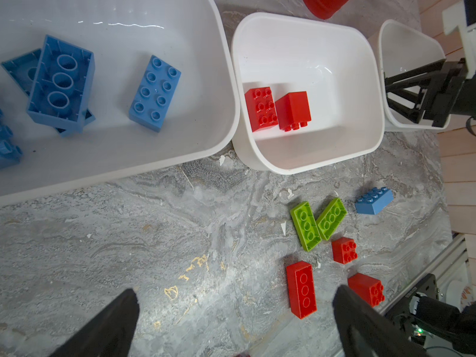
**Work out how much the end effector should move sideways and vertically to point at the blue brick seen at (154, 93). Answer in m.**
0.081 left / 0.072 up

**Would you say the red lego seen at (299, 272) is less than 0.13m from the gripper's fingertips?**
no

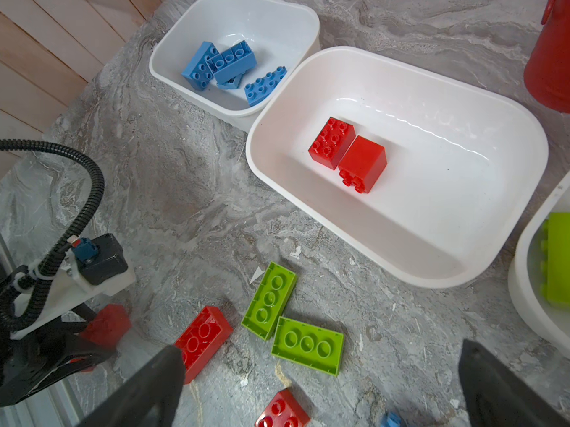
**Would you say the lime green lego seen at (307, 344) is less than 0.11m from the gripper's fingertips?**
no

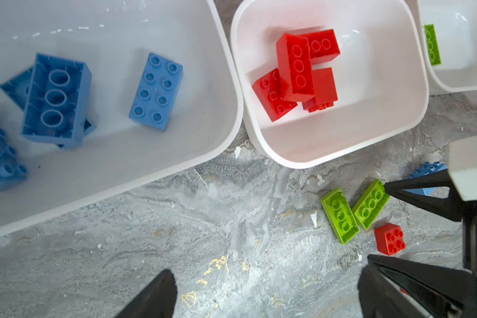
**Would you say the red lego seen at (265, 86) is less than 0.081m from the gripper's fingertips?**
no

